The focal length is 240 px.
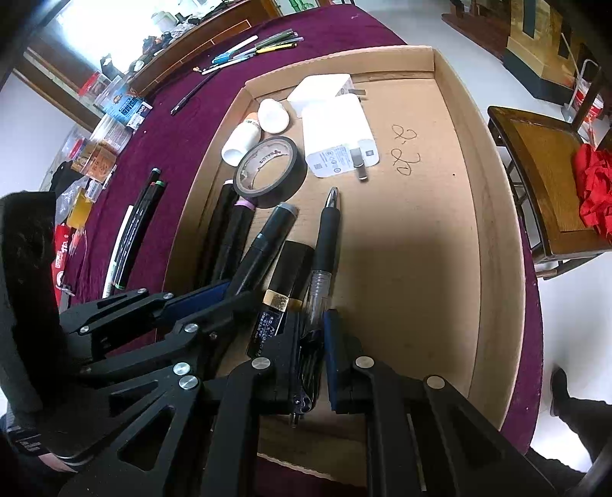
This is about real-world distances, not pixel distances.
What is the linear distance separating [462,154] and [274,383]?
0.575 ft

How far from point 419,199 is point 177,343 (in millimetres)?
153

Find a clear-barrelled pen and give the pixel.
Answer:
(325,245)

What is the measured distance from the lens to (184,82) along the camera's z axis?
0.413 metres

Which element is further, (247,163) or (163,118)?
(163,118)

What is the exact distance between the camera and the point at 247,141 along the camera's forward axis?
0.181 meters

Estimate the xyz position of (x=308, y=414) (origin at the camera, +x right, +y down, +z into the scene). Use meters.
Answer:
(0.001, 0.093, 0.118)

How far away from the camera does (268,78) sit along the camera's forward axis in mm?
191

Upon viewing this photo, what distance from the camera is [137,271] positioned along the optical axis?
0.230 metres

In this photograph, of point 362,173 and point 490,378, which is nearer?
point 490,378

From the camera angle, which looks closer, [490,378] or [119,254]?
[490,378]

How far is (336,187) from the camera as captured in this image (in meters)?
0.149

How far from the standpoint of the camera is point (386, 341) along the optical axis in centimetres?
11.6

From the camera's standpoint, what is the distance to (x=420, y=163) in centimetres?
13.6

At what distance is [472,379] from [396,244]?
90mm

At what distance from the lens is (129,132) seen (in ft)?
1.350

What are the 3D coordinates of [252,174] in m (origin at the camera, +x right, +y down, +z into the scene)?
(-0.047, -0.072, 0.187)

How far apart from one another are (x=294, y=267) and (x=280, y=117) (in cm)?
14.1
